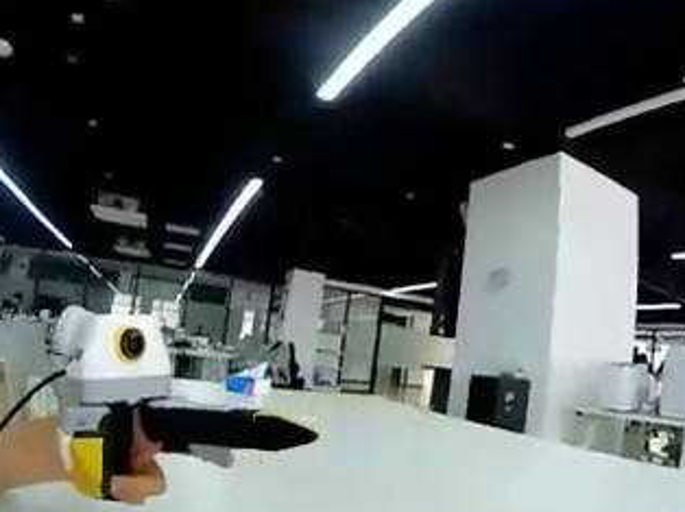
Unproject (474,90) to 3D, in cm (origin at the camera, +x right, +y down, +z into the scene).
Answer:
(84.7, -115.3, 290.9)

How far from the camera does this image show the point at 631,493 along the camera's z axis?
58.5 cm

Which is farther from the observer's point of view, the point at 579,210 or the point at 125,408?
the point at 579,210

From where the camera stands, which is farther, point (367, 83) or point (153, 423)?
point (367, 83)

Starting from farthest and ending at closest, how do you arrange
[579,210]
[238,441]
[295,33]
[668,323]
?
1. [668,323]
2. [579,210]
3. [295,33]
4. [238,441]

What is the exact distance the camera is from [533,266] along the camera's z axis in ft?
10.103

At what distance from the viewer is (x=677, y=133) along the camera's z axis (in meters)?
2.582

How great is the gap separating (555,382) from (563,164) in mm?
1585

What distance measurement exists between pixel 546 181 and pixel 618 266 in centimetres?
89.4

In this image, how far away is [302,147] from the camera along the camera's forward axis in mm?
4002

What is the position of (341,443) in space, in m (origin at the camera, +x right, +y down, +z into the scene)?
(-0.008, 0.401, 0.937)

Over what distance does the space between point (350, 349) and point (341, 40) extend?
370.7 centimetres

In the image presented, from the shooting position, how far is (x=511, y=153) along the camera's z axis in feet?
11.396

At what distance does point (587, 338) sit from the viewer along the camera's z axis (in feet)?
9.457

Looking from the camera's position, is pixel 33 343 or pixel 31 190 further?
pixel 31 190

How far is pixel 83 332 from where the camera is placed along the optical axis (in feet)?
0.977

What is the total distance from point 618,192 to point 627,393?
5.881 feet

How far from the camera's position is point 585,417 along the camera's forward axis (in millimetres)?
2508

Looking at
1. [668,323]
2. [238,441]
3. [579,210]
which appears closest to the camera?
[238,441]

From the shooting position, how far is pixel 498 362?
315.0cm

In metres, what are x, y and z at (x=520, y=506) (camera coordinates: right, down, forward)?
(0.246, 0.349, 0.544)

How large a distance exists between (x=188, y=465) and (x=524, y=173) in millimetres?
3357

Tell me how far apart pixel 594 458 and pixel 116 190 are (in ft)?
18.323
